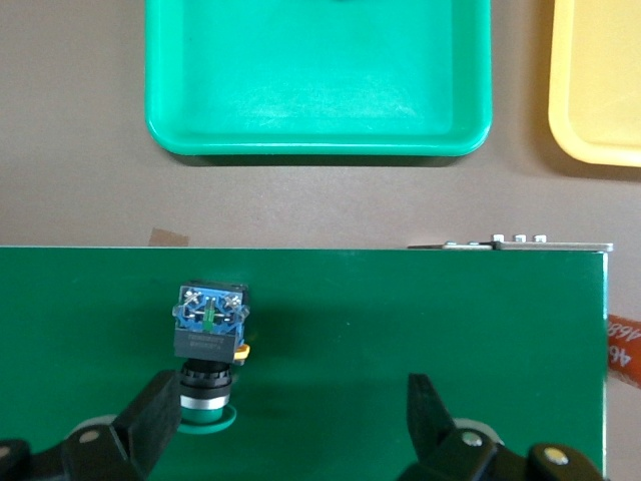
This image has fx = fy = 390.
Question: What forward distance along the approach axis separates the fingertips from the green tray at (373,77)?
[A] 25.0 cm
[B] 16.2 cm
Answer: B

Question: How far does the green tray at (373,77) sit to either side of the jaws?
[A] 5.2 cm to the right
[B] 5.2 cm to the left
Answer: A

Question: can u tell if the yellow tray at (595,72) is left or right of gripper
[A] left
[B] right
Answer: B

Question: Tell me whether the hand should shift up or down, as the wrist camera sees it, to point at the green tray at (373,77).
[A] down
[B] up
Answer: B

